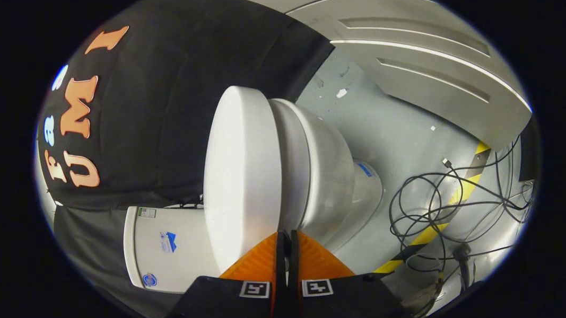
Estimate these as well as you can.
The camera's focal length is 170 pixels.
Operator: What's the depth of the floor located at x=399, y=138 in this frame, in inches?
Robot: 18.0
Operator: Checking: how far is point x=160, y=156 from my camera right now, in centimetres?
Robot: 87.3
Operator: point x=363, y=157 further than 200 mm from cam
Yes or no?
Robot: yes
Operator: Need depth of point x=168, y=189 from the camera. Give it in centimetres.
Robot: 103.7
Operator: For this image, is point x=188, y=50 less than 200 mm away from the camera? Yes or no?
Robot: no
